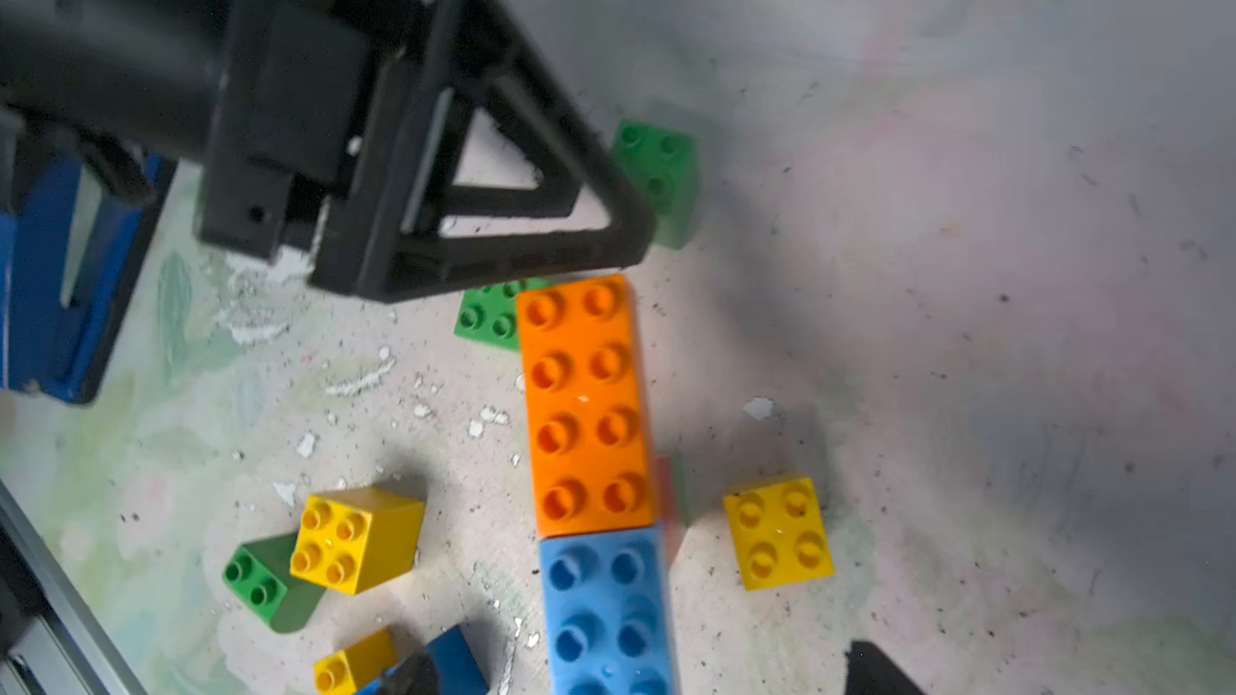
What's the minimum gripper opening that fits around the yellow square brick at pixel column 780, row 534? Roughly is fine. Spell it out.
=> thirty-two millimetres
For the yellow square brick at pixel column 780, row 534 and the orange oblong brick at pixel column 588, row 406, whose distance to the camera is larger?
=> the yellow square brick
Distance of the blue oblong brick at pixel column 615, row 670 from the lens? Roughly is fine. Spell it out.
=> one hundred thirty-one millimetres
